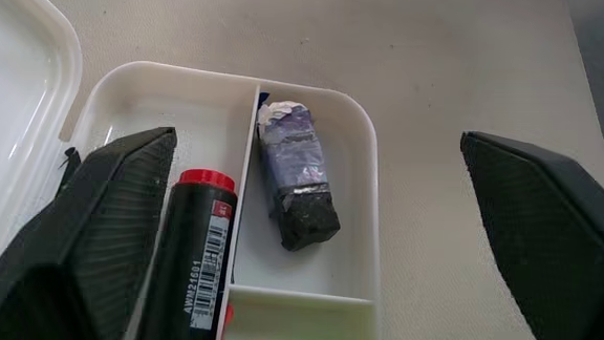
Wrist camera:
the purple wrapper located at <295, 176> breadth (cm) = 2
the red marker located at <192, 261> camera range (cm) = 11
the purple wrapper located at <295, 176> depth value (cm) = 13
the purple wrapper located at <295, 176> maximum length (cm) = 5
